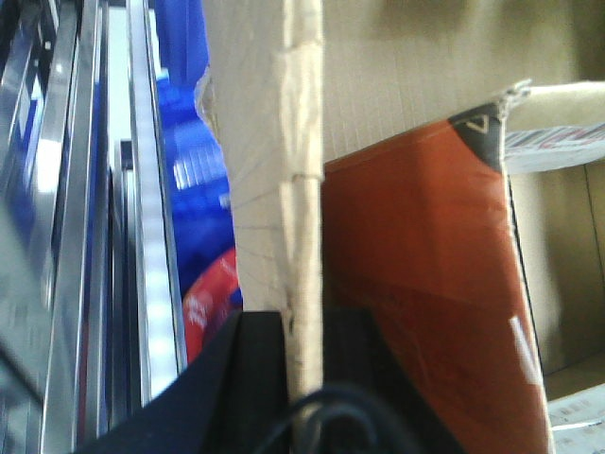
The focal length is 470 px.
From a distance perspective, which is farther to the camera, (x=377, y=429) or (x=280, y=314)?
(x=280, y=314)

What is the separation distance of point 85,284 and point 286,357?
39.5cm

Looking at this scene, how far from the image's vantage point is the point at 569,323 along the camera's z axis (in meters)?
0.30

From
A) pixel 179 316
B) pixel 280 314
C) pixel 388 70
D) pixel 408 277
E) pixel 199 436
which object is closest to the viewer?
pixel 199 436

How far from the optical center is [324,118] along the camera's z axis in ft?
0.92

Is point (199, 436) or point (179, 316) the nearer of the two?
point (199, 436)

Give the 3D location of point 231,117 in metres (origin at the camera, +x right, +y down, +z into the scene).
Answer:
(-0.020, -0.029, 0.154)

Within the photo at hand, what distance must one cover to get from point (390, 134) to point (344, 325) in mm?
219

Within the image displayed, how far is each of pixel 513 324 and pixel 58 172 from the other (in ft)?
1.63

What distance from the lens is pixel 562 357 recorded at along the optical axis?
299mm

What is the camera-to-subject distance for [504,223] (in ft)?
0.43

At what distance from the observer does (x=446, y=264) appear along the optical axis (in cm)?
15.5

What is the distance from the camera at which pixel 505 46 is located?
1.033 ft

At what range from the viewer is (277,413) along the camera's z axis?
0.07 meters

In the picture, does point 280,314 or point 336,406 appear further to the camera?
point 280,314

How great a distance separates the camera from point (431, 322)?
0.554 ft

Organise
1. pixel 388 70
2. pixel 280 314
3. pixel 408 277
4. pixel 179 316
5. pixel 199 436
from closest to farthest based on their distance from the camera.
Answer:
pixel 199 436 → pixel 280 314 → pixel 408 277 → pixel 388 70 → pixel 179 316

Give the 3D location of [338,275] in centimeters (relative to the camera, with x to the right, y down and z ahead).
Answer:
(2.5, 3.8, 25.3)

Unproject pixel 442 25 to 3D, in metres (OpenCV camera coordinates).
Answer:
(0.098, -0.118, 0.306)

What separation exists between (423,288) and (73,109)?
1.821 ft

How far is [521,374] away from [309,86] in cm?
11.1

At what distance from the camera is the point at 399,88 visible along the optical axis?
0.30m
